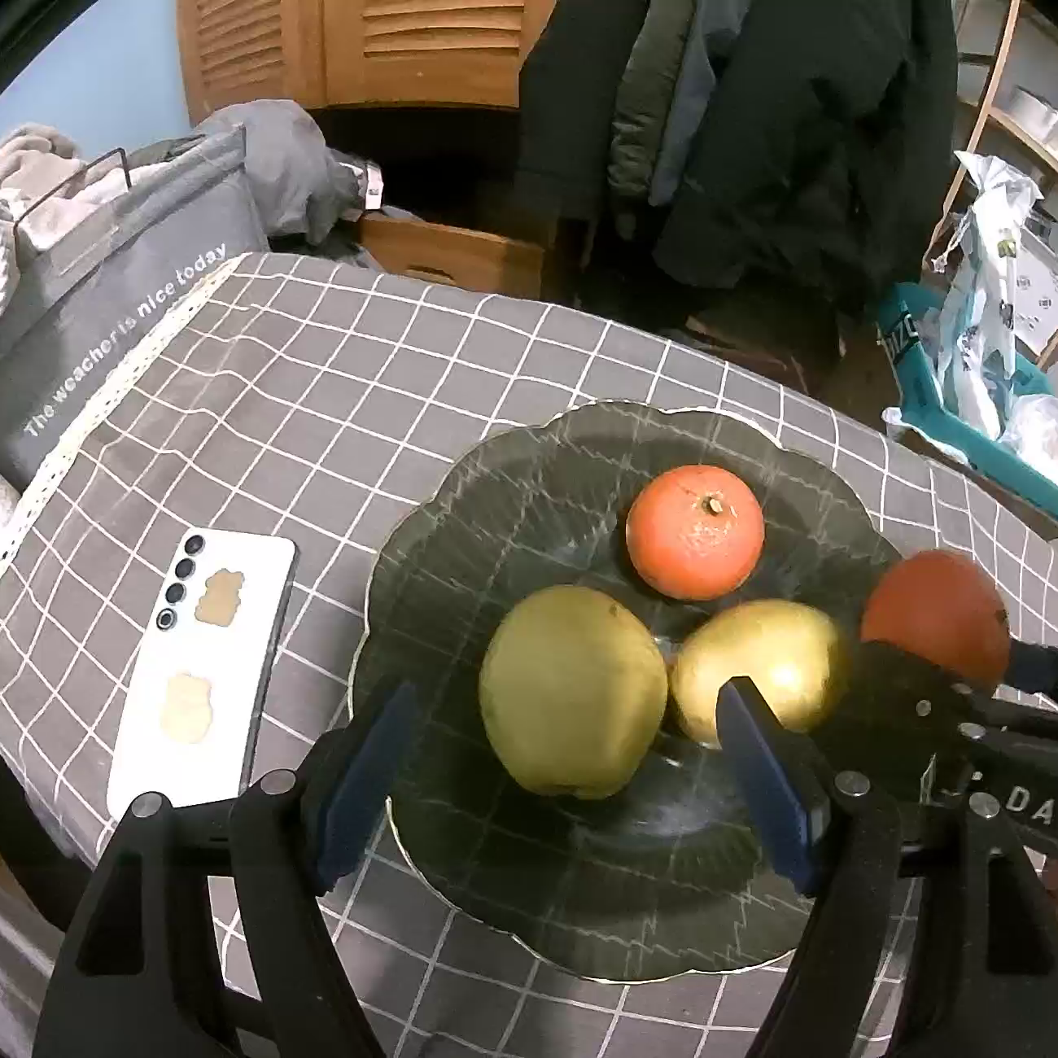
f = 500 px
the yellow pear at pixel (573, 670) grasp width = 6.6 cm.
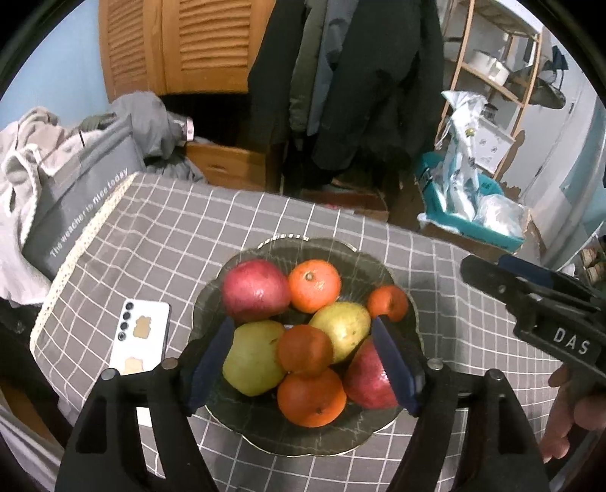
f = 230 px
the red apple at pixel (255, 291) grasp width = 6.7 cm.
